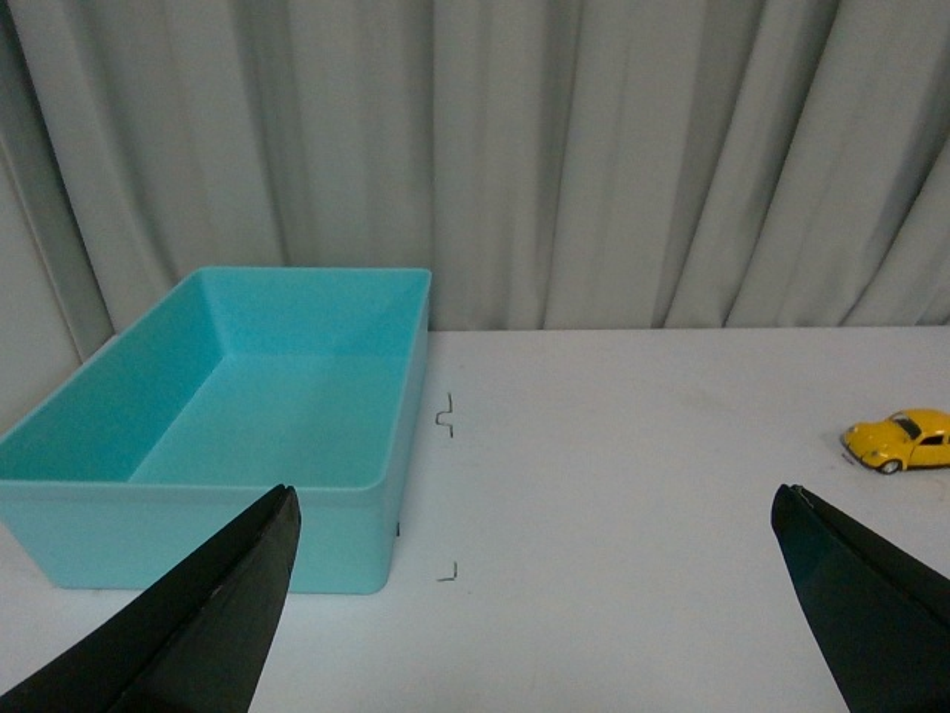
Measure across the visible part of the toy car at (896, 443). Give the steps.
Actual size: about 4.4 cm
Edge pixels: (894, 415), (899, 469)
Apparent size = sqrt((899 - 894)^2 + (469 - 415)^2) = 54 px
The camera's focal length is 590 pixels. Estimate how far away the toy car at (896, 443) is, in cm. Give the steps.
Distance from the camera = focal length * actual size / apparent size = 590 * 4.4 / 54 = 48.1 cm
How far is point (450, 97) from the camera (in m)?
0.518
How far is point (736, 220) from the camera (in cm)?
60.7
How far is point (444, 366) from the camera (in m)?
0.636
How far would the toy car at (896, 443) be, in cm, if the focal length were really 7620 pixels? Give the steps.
Distance from the camera = focal length * actual size / apparent size = 7620 * 4.4 / 54 = 620.9 cm
